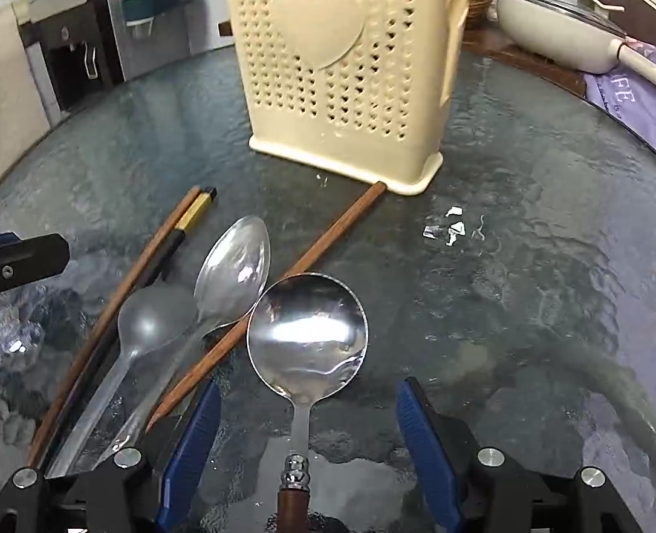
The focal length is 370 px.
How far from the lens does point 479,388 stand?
0.453ft

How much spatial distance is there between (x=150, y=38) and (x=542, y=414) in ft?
3.316

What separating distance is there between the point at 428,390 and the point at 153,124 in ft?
1.084

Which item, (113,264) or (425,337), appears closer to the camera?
(425,337)

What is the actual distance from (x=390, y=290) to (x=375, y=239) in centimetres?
3.5

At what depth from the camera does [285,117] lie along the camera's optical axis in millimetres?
231

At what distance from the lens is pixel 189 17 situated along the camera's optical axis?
2.585ft

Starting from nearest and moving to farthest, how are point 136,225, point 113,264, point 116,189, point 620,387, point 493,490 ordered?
point 493,490 → point 620,387 → point 113,264 → point 136,225 → point 116,189

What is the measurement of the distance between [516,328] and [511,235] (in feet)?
0.221

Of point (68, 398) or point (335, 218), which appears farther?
point (335, 218)

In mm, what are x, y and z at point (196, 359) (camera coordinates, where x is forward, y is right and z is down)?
(142, -53, 38)

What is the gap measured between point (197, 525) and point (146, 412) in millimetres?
48

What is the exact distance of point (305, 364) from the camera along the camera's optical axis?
5.16 inches

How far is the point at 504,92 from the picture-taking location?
0.381 metres

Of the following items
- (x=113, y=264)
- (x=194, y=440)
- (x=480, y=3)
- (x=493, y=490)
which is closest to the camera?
(x=493, y=490)

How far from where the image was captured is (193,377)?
0.136m

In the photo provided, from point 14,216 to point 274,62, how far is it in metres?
0.242

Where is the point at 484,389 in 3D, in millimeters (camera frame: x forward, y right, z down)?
(138, 65, 49)

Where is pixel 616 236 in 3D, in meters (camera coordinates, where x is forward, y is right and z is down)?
(0.207, 0.207, -0.025)

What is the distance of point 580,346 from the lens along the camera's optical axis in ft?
0.490

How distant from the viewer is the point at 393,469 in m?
0.117

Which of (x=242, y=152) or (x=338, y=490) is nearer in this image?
(x=338, y=490)

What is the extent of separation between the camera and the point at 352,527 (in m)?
0.102
